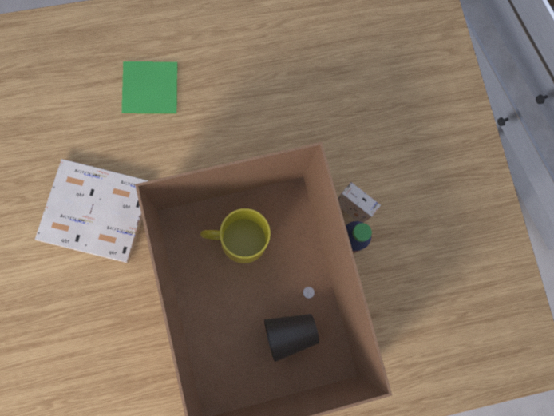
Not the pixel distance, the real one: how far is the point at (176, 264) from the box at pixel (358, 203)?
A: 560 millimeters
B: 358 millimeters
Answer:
B: 358 millimeters
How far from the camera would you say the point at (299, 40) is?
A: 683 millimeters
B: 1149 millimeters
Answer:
B: 1149 millimeters
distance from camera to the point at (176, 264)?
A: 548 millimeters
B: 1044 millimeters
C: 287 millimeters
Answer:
B: 1044 millimeters
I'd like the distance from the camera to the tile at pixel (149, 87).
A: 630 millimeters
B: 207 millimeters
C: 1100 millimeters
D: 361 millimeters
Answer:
C: 1100 millimeters
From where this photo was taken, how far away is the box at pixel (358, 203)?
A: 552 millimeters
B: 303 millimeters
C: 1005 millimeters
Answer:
C: 1005 millimeters
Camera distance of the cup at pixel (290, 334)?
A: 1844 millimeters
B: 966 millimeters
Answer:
B: 966 millimeters
